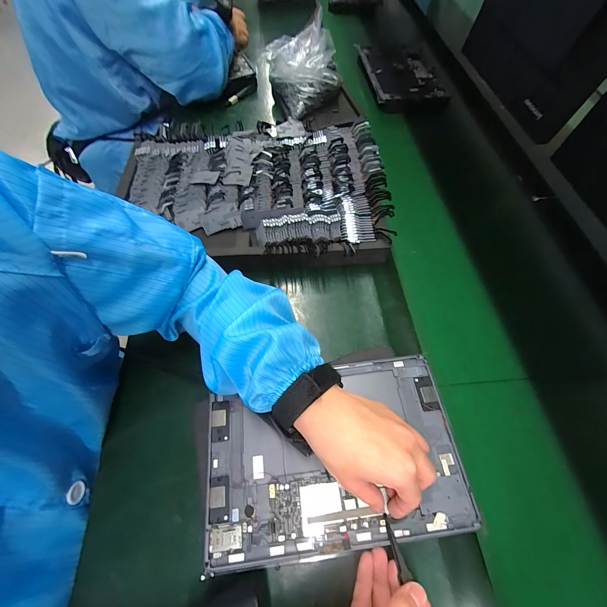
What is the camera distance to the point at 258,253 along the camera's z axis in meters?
0.398

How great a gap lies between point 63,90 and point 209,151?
1.301ft

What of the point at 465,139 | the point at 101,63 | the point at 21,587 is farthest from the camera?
the point at 465,139

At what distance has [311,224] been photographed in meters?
0.414

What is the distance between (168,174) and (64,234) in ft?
1.055

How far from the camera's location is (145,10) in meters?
0.468

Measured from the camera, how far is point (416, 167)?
567mm

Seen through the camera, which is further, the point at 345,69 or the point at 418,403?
the point at 345,69

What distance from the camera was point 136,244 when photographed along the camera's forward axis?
24.2 centimetres

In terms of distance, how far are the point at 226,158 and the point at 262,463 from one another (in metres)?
0.465

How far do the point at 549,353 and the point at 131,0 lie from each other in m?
1.001

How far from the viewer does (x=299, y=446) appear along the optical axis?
0.855 ft

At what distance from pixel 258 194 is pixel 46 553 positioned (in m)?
0.483

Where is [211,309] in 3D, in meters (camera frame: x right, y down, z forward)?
(-0.090, 0.006, 0.270)

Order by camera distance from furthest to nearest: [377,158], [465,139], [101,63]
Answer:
[465,139] → [101,63] → [377,158]

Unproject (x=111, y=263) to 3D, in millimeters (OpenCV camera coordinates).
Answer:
(-161, -33, 233)

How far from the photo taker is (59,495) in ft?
0.862

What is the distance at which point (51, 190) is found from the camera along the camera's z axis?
0.669 feet

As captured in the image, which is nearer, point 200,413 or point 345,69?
point 200,413

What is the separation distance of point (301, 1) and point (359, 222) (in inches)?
37.86

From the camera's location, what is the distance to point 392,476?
0.209 meters

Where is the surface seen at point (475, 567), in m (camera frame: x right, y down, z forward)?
(0.163, 0.250, 0.262)

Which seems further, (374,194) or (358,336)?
(374,194)
